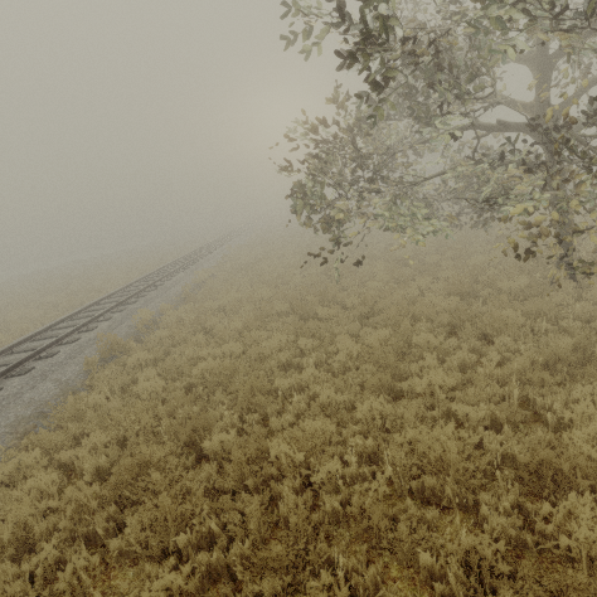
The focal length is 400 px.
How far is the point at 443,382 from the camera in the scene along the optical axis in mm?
6569

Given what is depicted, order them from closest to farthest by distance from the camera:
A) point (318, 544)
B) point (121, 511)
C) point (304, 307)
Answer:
point (318, 544)
point (121, 511)
point (304, 307)

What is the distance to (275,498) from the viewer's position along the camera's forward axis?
17.0ft

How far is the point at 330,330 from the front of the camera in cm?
996

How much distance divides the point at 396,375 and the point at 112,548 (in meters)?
5.04

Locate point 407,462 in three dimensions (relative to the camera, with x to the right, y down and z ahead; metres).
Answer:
(1.40, 2.09, 5.07)

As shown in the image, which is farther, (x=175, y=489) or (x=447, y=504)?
(x=175, y=489)

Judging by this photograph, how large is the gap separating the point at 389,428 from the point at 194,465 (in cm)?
305

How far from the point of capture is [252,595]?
391 cm

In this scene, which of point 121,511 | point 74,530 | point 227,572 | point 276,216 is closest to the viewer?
point 227,572

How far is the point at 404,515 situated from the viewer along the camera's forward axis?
437cm

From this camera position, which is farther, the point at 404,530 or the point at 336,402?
the point at 336,402

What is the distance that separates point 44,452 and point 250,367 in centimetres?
400

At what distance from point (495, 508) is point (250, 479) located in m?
3.02

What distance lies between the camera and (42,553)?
4830 millimetres

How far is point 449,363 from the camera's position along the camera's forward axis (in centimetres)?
715

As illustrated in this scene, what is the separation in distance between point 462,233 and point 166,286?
47.6 ft

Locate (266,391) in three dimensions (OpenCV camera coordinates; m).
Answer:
(-0.62, 1.85, 8.15)

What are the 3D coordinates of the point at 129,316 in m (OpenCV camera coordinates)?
(-6.07, 0.66, 15.05)

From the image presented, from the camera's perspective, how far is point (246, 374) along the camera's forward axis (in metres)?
8.39

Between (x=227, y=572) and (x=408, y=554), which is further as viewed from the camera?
(x=227, y=572)

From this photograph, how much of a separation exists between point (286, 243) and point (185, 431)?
23.0m

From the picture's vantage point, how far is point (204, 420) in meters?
7.23
